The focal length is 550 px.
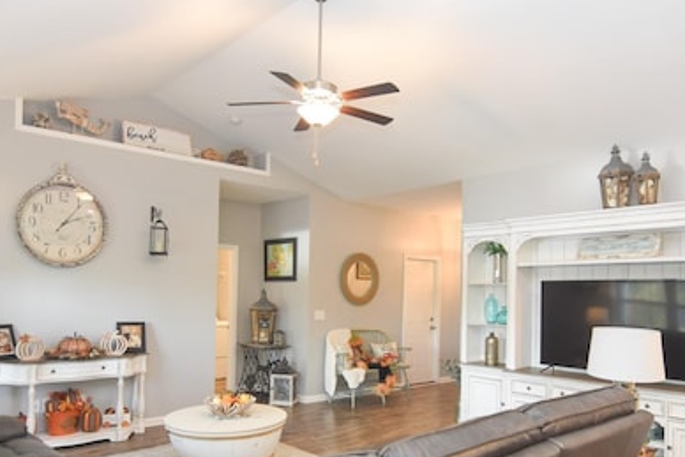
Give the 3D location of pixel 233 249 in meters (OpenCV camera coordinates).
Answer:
(-1.45, 0.30, 7.29)

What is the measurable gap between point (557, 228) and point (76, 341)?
13.8 ft

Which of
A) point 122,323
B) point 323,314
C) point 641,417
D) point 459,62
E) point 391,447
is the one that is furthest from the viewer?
point 323,314

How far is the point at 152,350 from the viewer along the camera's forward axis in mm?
5361

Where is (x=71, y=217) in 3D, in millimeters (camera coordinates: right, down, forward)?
(-2465, -82, 4952)

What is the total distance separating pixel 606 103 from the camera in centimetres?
421

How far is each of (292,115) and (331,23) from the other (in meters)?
1.58

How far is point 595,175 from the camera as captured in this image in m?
4.85

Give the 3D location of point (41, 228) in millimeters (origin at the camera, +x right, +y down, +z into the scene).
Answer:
(-2652, 13, 4780)

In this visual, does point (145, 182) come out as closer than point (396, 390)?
Yes

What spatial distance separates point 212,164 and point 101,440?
9.73 feet

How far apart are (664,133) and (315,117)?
9.25ft

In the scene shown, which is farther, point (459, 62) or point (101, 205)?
point (101, 205)

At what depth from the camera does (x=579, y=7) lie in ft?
11.3

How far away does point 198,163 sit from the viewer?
5870mm

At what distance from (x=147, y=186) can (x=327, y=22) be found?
2.57 meters

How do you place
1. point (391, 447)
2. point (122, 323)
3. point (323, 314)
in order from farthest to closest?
1. point (323, 314)
2. point (122, 323)
3. point (391, 447)

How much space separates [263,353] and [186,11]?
4.51 m

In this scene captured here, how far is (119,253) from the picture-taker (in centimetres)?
522

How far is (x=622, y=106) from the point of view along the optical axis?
4.21 meters

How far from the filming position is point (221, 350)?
764 cm

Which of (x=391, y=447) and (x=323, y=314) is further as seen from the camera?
(x=323, y=314)

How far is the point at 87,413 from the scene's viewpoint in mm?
4582
